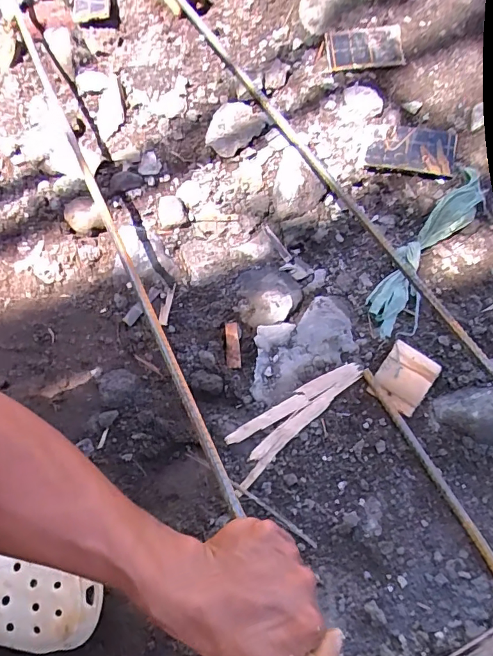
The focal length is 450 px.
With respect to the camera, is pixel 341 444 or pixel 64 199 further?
pixel 64 199

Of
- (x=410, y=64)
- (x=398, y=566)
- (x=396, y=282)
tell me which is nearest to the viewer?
(x=398, y=566)

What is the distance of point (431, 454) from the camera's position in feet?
1.582

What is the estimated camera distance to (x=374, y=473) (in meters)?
0.477

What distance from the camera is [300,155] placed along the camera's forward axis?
1.945 ft

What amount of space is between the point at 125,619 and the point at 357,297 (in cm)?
42.1

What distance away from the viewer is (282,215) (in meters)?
0.586

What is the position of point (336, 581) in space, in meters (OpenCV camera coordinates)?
(0.086, 0.242, 0.431)

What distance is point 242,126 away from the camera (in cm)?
63.0

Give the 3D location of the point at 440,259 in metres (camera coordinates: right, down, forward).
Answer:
(0.244, -0.085, 0.568)

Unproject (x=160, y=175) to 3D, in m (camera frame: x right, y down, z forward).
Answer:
(-0.117, -0.208, 0.617)

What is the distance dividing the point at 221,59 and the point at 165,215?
0.284 m

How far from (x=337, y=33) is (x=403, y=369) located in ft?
1.619

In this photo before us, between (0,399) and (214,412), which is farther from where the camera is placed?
(214,412)

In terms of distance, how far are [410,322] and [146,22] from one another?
23.89 inches

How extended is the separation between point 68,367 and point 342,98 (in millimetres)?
514

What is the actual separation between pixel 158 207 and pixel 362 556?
1.551ft

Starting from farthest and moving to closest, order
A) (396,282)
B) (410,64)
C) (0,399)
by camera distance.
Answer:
(410,64)
(396,282)
(0,399)

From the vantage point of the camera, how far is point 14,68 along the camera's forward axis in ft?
2.382

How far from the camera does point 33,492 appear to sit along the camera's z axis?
268 millimetres

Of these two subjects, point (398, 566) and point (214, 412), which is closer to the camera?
point (398, 566)

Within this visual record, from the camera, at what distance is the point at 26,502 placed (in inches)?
10.42

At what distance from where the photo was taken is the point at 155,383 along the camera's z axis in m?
0.523
